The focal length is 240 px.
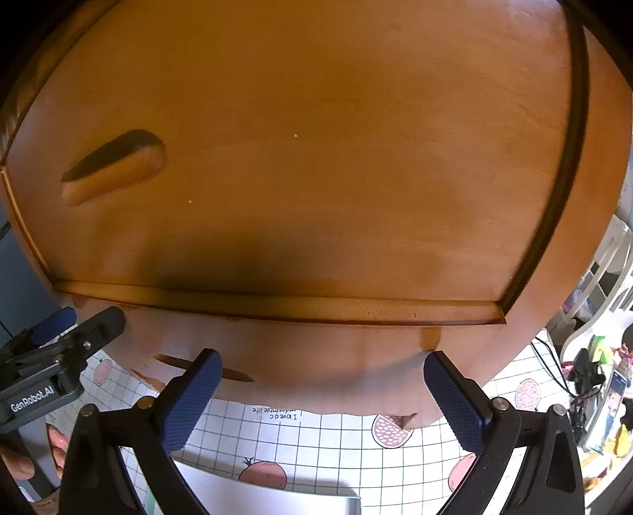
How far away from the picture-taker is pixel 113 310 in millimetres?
108

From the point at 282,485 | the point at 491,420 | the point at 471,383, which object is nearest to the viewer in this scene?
the point at 491,420

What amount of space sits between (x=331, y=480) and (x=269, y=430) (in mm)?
117

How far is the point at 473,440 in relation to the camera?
0.06m

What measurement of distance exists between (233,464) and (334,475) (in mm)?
143

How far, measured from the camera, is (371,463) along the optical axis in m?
0.26

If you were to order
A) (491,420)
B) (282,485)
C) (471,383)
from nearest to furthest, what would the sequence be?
(491,420) < (471,383) < (282,485)

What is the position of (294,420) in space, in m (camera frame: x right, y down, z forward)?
(-0.038, 0.207, 0.309)

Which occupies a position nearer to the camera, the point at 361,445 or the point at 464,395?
the point at 464,395

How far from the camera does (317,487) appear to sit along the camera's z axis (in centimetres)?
23.4

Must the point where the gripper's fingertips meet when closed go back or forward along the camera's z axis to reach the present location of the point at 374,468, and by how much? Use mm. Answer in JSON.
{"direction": "forward", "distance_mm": 122}

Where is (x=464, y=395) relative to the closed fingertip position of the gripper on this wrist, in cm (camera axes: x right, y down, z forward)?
(5.4, 0.9, -5.6)

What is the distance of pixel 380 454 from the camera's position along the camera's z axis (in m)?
0.27

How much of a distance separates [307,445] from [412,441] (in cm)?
15.0

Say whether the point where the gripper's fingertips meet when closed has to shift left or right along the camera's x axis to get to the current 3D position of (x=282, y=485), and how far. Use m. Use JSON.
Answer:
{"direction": "left", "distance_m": 0.052}

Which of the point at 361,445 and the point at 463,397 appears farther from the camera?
the point at 361,445

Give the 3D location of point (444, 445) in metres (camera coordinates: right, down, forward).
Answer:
(0.182, 0.243, 0.258)

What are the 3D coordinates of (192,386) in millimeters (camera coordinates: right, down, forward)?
(-53, 45, 83)

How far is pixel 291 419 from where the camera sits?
311 mm

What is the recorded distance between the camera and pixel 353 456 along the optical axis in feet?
0.87

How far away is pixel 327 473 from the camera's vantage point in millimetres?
249

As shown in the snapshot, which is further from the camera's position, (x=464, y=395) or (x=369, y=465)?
(x=369, y=465)

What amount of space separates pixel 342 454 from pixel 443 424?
157 millimetres

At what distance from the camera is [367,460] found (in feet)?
0.85

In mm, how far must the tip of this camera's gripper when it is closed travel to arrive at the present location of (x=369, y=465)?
260

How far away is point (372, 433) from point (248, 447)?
180 millimetres

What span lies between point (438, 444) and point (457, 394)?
0.29m
